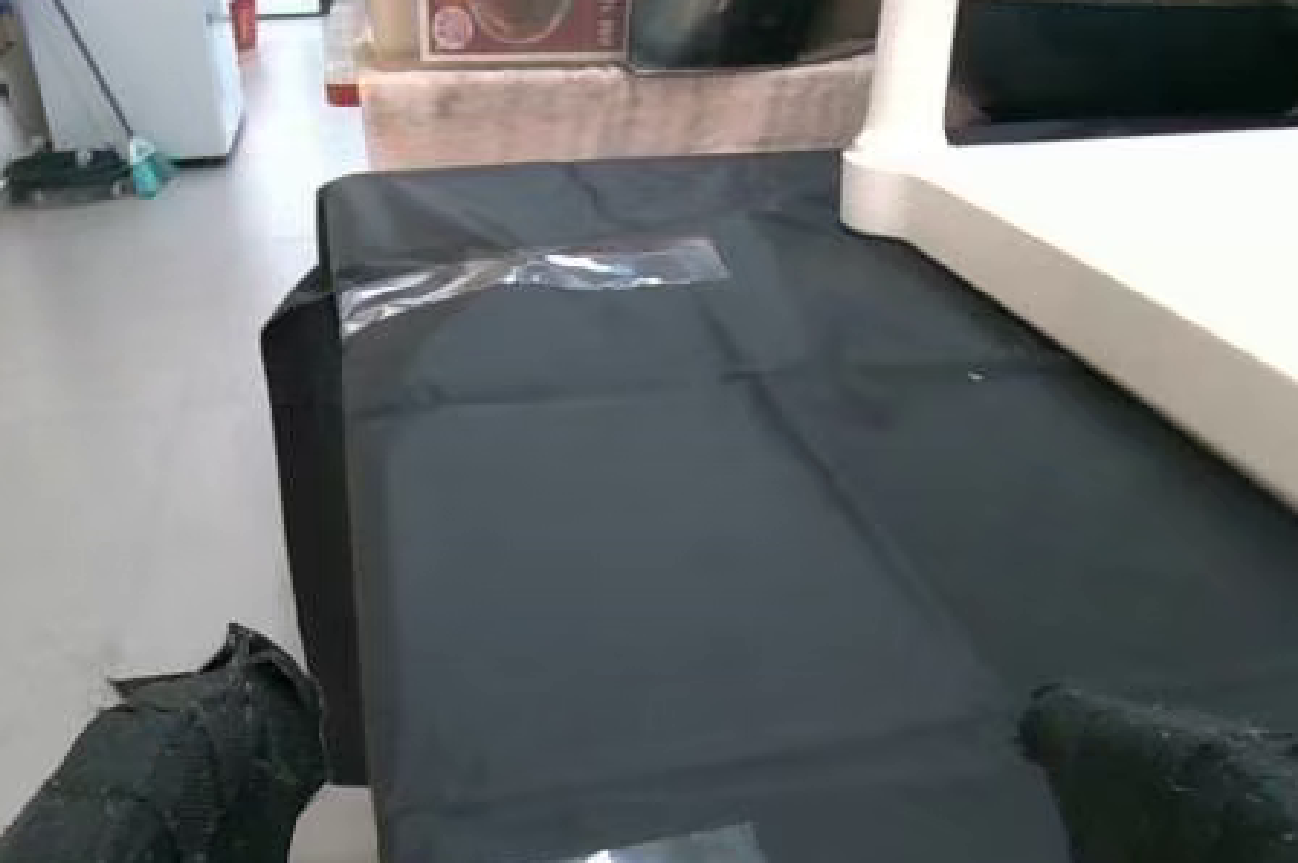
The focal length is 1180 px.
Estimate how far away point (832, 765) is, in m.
0.234
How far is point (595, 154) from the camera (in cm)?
99.1
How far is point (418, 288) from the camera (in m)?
0.476
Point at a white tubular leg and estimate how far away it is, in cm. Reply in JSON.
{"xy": [902, 128], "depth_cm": 55.7}
